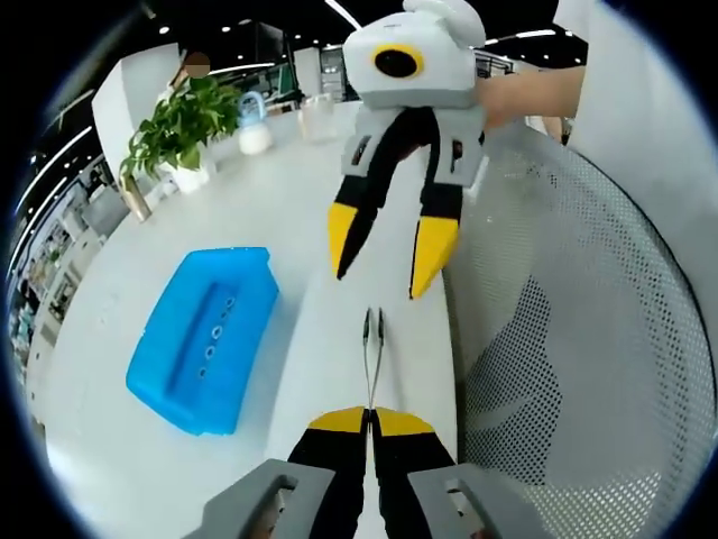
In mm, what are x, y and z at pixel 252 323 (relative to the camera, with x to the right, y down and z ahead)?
(-97, 26, 172)

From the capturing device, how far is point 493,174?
221 mm

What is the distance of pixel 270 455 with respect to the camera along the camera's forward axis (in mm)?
138

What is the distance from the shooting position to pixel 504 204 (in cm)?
20.8

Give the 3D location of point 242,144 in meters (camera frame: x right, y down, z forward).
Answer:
(-0.390, -0.441, 0.527)

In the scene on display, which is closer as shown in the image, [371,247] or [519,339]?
[519,339]

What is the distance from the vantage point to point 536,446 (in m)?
0.11

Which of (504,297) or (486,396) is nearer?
(486,396)

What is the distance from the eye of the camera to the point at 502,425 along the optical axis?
0.14 m

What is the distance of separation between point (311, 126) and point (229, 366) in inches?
23.01

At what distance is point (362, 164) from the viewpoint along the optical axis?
0.459 feet

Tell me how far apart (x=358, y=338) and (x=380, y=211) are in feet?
0.62

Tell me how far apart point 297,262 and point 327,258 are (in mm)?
35

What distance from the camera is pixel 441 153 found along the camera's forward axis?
0.12 metres

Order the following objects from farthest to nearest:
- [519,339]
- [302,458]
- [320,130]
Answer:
[320,130] > [519,339] > [302,458]

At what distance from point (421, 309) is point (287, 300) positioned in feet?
0.43

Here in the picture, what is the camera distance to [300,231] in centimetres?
29.5

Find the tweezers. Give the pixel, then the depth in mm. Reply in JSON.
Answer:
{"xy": [380, 334], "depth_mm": 200}
